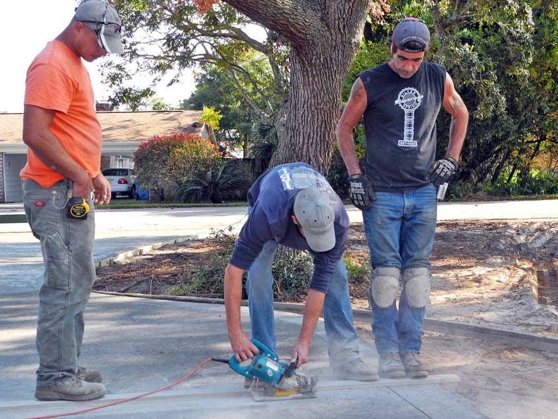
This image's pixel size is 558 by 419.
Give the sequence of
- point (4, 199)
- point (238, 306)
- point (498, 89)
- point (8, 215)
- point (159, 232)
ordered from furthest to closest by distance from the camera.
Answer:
1. point (4, 199)
2. point (498, 89)
3. point (159, 232)
4. point (8, 215)
5. point (238, 306)

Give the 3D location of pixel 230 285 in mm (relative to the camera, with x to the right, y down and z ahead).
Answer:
(-273, 431, 3556)

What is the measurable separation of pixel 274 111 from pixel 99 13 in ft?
94.2

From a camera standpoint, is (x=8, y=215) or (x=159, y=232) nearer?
(x=8, y=215)

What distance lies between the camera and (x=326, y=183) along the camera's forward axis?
3.84m

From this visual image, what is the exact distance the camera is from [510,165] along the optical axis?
26.2 meters

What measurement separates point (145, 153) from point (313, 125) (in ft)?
64.4

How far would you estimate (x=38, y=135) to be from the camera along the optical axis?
3375 millimetres

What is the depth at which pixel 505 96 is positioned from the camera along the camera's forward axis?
23.1 meters

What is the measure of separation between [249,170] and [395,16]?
377 inches

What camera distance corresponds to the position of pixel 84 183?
11.6 ft

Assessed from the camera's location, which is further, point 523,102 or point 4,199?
point 4,199

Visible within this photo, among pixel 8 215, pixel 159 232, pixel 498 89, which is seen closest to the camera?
pixel 8 215

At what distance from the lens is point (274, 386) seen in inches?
147

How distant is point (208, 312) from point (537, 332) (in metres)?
2.94

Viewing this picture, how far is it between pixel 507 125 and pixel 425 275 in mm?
19987

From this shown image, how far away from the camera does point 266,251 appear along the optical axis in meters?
4.03

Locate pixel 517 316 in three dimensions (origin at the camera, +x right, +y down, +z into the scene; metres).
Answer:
(2.16, 0.97, 5.70)

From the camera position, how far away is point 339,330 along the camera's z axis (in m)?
4.22

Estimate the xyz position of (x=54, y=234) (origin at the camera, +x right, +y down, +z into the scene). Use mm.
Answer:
(-1258, 140, 3514)

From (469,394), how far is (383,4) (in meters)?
13.5

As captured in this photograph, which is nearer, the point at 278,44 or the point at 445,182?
the point at 445,182

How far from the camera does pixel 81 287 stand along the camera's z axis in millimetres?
3649
